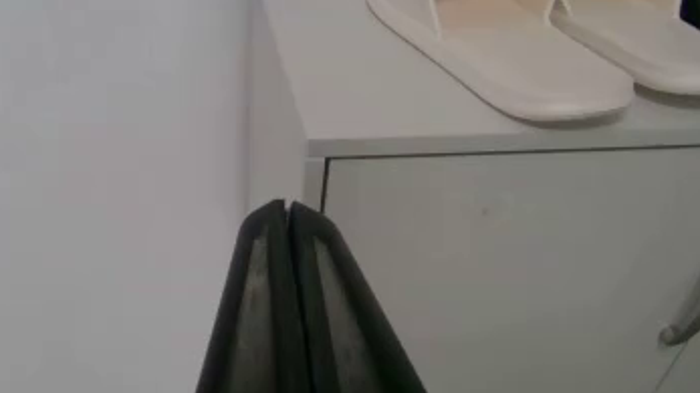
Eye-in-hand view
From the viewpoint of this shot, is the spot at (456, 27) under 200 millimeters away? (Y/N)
N
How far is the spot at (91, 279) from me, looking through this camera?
548 millimeters
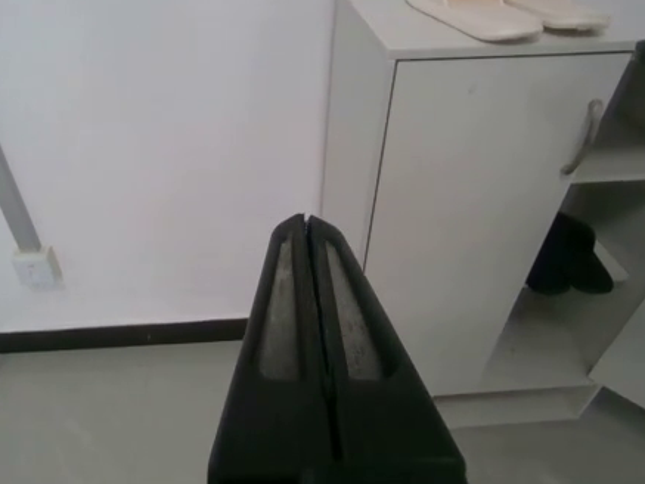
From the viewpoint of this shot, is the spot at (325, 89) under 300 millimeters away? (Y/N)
N
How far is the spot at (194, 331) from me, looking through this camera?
876 millimeters
